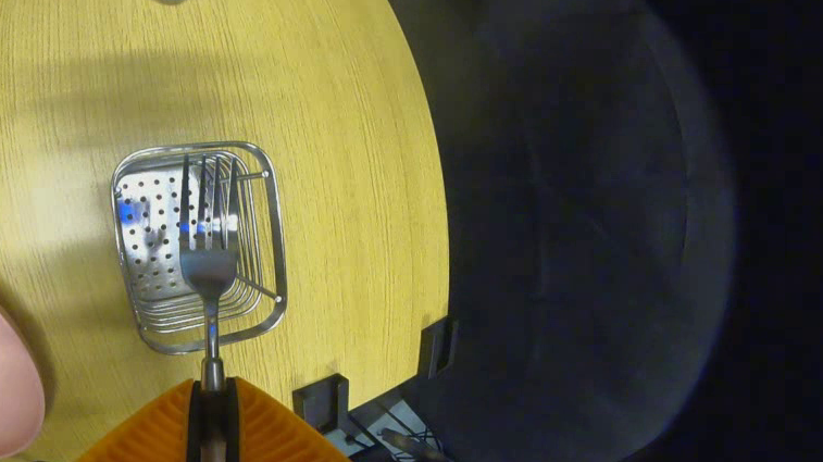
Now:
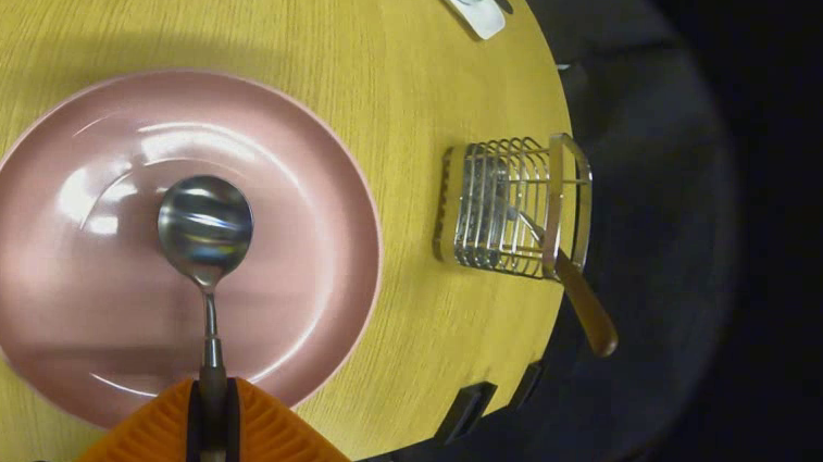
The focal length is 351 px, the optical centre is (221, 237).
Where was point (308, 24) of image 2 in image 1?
out of view
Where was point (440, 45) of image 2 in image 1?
[100, 47]
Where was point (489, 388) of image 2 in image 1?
[341, 380]
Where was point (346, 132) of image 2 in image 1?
out of view
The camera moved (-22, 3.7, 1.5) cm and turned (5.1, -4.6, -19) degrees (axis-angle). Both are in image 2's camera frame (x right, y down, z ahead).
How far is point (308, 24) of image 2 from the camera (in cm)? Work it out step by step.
Match in image 1: out of view, so can't triangulate
Estimated depth ≈ 19.2 cm
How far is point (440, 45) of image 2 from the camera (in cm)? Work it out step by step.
Match in image 1: (100, 47)
Lens distortion: too large to triangulate
Estimated depth ≈ 22.4 cm
